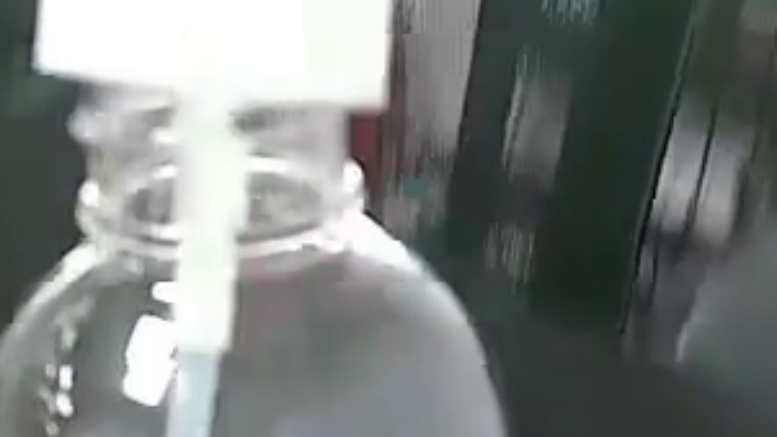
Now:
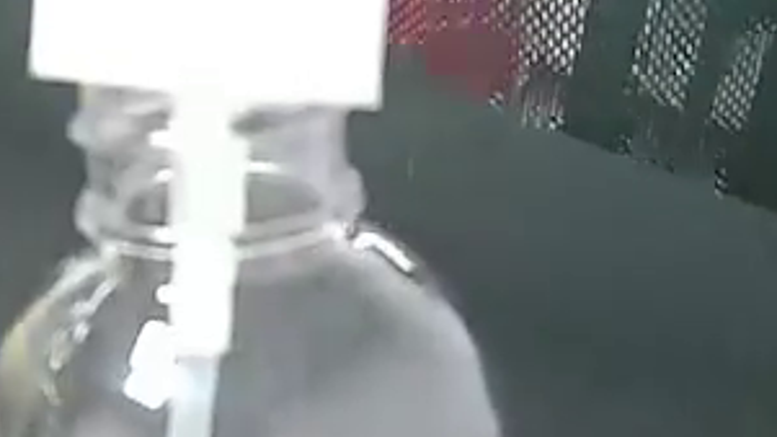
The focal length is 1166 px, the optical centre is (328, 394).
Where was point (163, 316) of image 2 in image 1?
moved
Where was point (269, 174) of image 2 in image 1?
moved
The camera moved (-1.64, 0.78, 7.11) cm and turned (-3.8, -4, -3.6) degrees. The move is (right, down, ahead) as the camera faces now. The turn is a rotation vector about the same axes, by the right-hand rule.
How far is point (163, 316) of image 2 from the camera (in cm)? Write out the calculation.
In image 1: it moved, so can't triangulate
Depth by eye: about 11.3 cm
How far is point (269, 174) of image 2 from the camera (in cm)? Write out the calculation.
In image 1: it moved, so can't triangulate
Depth by eye: about 10.9 cm
